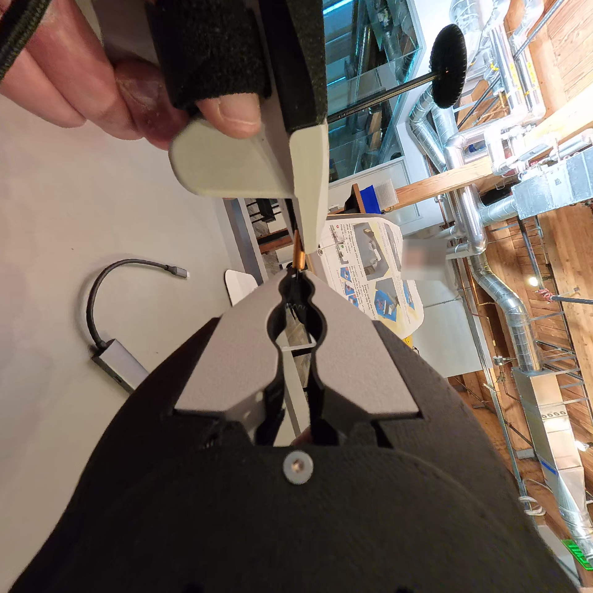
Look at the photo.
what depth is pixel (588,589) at Roughly 278.8 centimeters.
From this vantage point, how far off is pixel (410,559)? Looks like 3.9 centimeters.
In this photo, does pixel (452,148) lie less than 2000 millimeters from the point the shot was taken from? nope
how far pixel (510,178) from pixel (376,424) They're about 384.5 centimeters apart.
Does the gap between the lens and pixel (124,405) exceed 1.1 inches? yep
